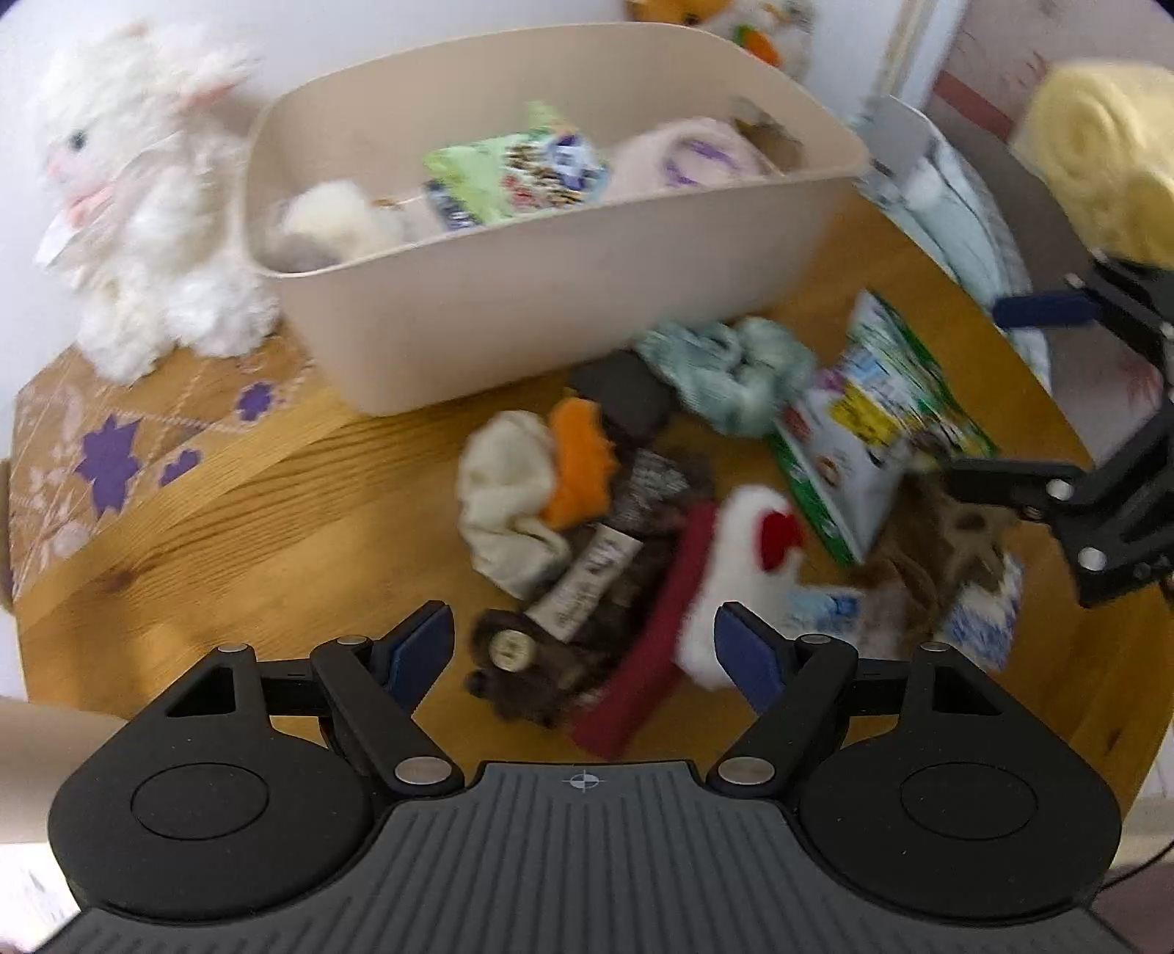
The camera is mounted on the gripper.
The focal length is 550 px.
Question: How wide is the wrinkled white cloth at <507, 475>, so I know how far to open the claw? Round it. Use a full sentence.
Answer: The wrinkled white cloth at <507, 475> has a width of 4 cm.

Question: how far away is the fluffy white plush toy at <185, 260> from the camera in this shot
Round it. Use a full sentence.
Answer: Measured from the camera, the fluffy white plush toy at <185, 260> is 22 cm away.

Question: What's the real length of the wrinkled white cloth at <507, 475>, longest dimension? Round it. Use a full sentence.
Answer: The overall length of the wrinkled white cloth at <507, 475> works out to 7 cm.

Question: How far apart are the beige bin at <446, 316> and the fluffy white plush toy at <185, 260> in real space, point to point? Round it. Use a full sentence.
Answer: distance from the beige bin at <446, 316> to the fluffy white plush toy at <185, 260> is roughly 18 cm

Question: Range to the beige bin? Round it. Use a full sentence.
Answer: Looking through the camera, the beige bin is about 21 cm away.

